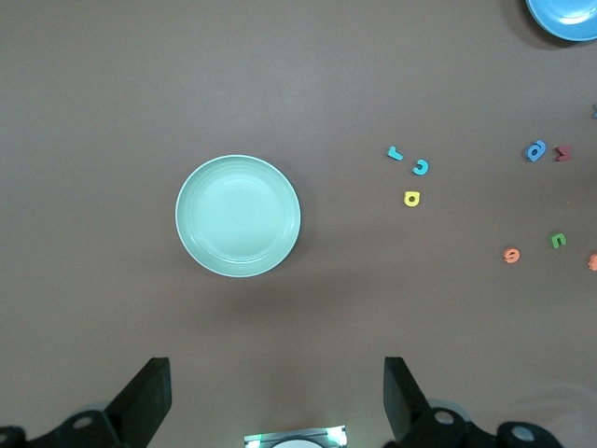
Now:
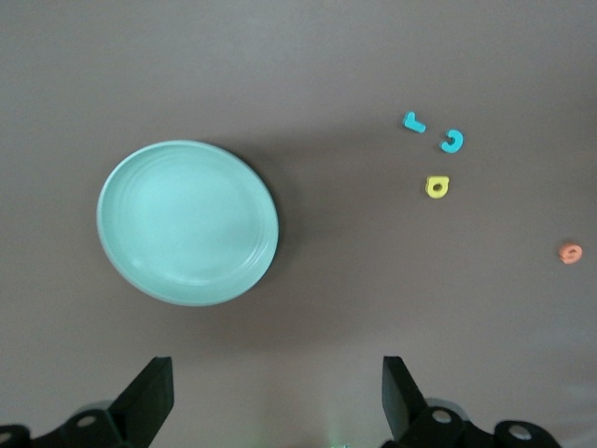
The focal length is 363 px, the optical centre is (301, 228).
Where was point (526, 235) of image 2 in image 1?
[477, 239]
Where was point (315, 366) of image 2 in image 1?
[320, 341]
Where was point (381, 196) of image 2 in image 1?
[372, 203]
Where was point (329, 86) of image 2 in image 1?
[339, 127]
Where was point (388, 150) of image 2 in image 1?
[377, 171]
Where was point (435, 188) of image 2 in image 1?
[410, 199]
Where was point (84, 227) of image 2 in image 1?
[161, 214]
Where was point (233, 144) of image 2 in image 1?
[273, 161]
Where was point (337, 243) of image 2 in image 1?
[340, 236]
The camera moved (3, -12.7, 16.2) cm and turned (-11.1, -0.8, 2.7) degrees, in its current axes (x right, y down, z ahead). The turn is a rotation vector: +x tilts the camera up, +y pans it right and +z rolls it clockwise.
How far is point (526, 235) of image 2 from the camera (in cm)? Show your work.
Same point in image 1: (477, 239)
Lens distortion: small
Without the rotation = (477, 239) rotated by (11.1, 0.8, -2.7) degrees = (485, 159)
Parallax in y = 159 - 235 = -76 px
Pixels from centre = 159 - 228 = -69 px
Depth = (focal length · move down - pixels from centre · move ahead) / parallax = (363 · (-12.7) - (-69) · 16.2) / (-76) = (-4610.1 - (-1117.8)) / (-76) = -3492.3 / (-76) = 46.0 cm
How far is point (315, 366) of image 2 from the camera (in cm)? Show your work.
Same point in image 1: (320, 341)
Lens distortion: small
Without the rotation = (320, 341) rotated by (11.1, 0.8, -2.7) degrees = (328, 266)
Parallax in y = 266 - 366 = -100 px
Pixels from centre = 266 - 228 = 38 px
Depth = (focal length · move down - pixels from centre · move ahead) / parallax = (363 · (-12.7) - 38 · 16.2) / (-100) = (-4610.1 - 615.6) / (-100) = -5225.7 / (-100) = 52.3 cm
